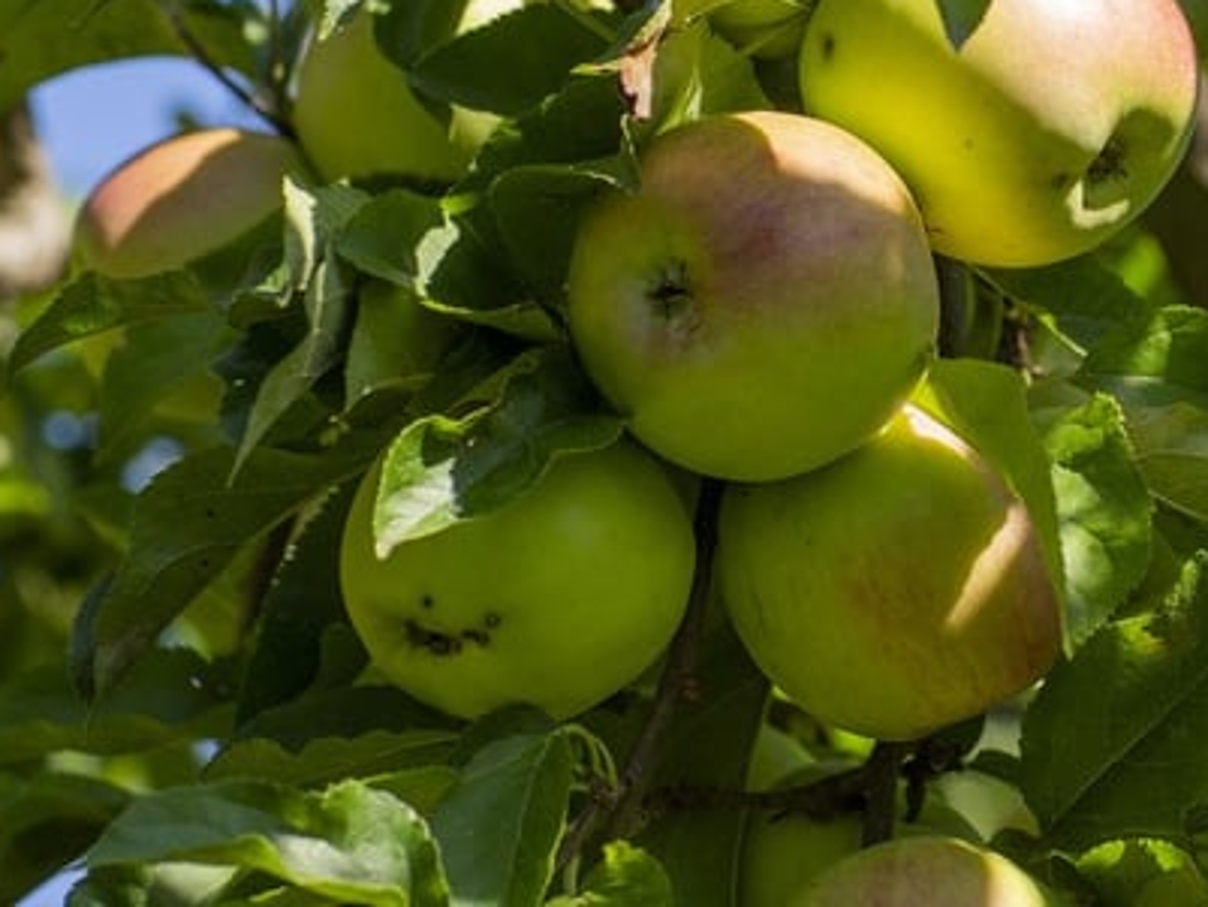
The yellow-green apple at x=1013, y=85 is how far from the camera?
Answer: About 0.785 m.
